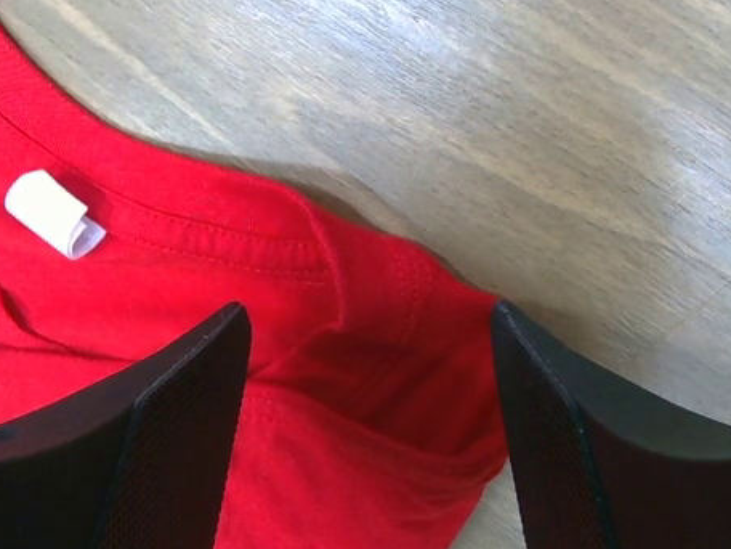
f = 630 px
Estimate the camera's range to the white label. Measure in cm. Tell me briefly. Maybe 17.4 cm.
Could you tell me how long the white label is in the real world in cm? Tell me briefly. Around 2.9 cm, longest side.
